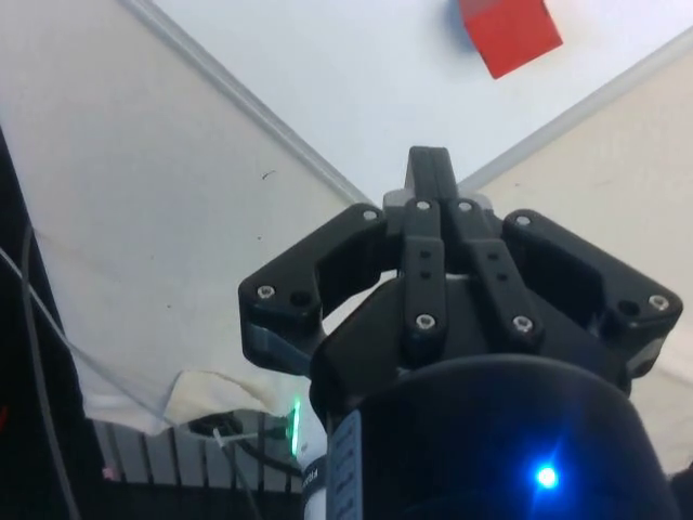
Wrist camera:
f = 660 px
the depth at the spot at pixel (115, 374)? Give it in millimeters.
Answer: Roughly 802 mm from the viewpoint.
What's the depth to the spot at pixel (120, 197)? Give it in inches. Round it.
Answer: That's 24 in.
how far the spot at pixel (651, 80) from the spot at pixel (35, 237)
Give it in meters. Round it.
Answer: 0.57 m or so.
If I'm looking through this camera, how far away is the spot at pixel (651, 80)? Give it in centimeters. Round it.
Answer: Looks like 52 cm.
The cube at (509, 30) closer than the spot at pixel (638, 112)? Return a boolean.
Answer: true
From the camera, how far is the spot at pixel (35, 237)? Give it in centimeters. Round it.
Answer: 65 cm or so.
